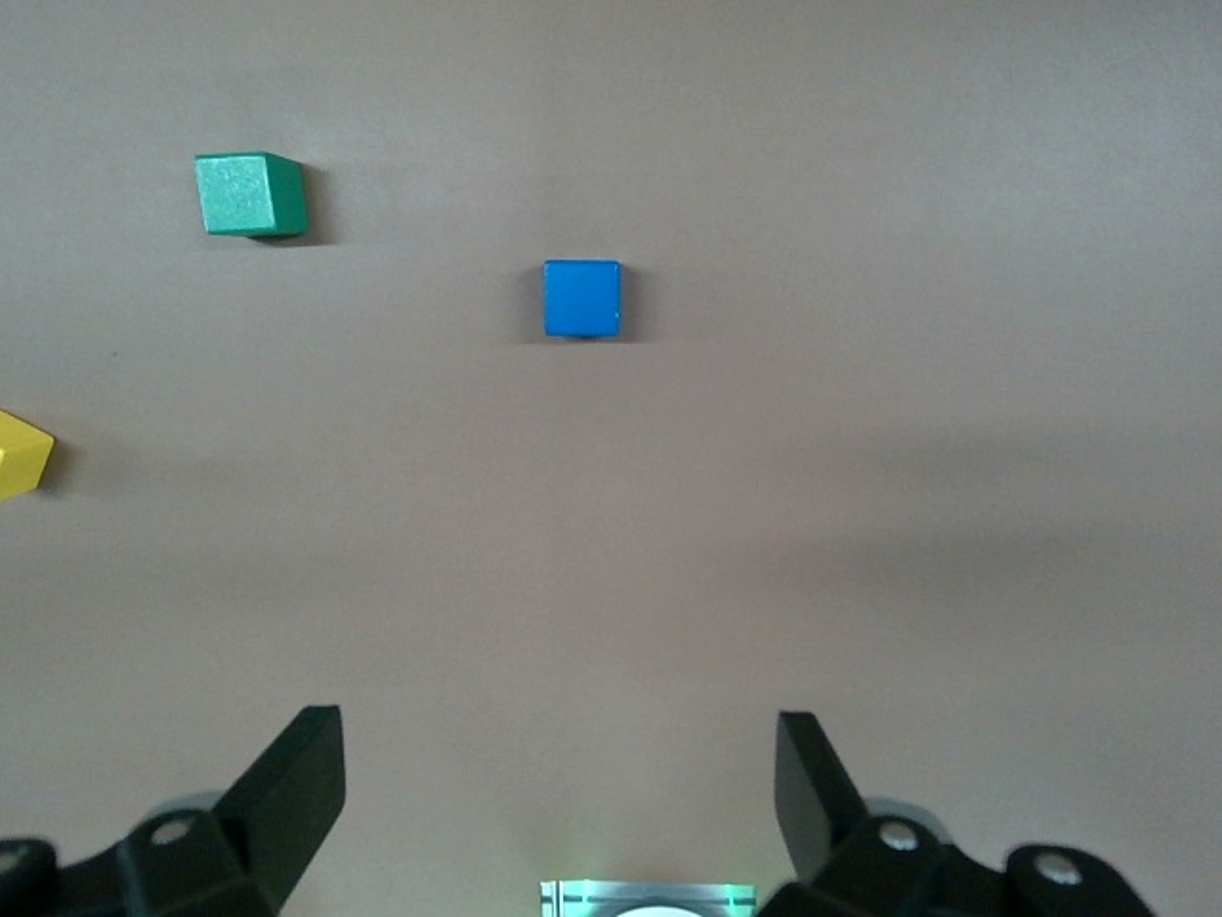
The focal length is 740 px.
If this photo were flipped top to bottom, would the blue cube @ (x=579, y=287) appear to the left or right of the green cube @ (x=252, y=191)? Right
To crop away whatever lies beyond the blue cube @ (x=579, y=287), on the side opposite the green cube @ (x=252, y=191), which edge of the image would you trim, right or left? Right
